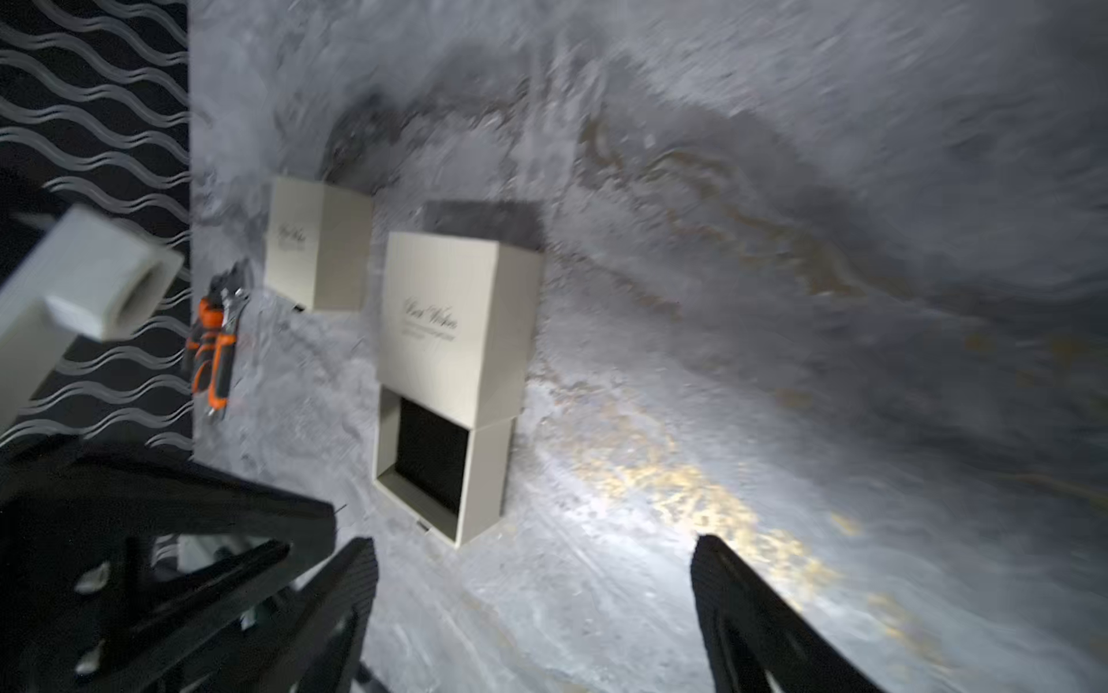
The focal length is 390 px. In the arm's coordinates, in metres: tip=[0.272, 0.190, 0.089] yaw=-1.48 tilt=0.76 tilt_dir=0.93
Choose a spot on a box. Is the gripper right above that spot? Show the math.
Box: pixel (458, 336)
Where the gripper would land: (652, 471)
Error right in the picture: about -0.078 m
Error up in the picture: about 0.053 m
Picture right, in the arm's axes = (cos(yaw), sin(yaw)) = (cos(-1.48), sin(-1.48)) = (0.091, -0.996)
Picture up, in the arm's axes = (-sin(yaw), cos(yaw)) = (0.996, 0.091)
Move = error right * picture right + error up * picture up = -0.078 * (0.091, -0.996) + 0.053 * (0.996, 0.091) = (0.046, 0.083) m
Goal = tip + move = (0.272, 0.190) + (0.046, 0.083) = (0.318, 0.273) m
Length of the move = sqrt(0.046^2 + 0.083^2) = 0.095 m
Lined up (within 0.02 m)? 0.095 >= 0.02, so no
